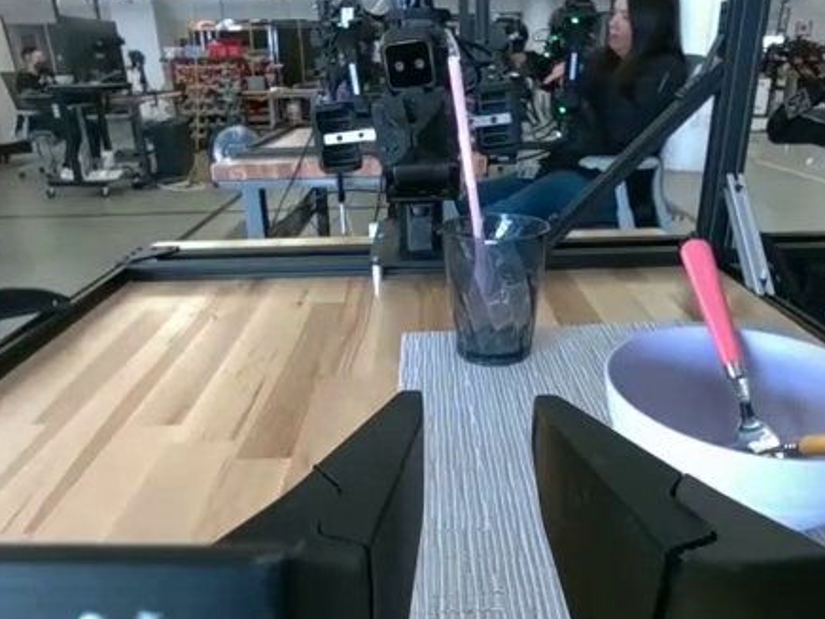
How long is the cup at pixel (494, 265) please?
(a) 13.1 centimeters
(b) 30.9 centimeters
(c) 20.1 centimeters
a
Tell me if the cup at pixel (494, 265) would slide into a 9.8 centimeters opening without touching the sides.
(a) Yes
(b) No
a
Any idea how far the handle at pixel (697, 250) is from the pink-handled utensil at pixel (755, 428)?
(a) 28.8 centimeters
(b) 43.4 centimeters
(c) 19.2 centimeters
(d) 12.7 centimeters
d
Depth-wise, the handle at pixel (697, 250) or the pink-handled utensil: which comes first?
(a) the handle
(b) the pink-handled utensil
b
